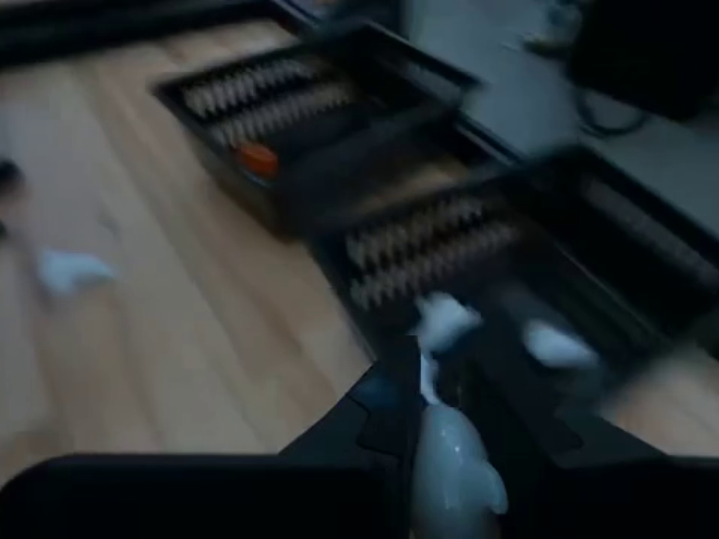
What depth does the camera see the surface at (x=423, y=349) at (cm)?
20.2 centimetres
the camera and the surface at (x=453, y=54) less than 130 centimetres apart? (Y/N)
N
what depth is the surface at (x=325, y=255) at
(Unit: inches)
7.4 inches
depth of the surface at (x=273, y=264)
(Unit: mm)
254 millimetres
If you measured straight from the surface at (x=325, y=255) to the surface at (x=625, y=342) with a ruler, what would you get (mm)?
147 millimetres
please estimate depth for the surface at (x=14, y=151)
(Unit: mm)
313 millimetres
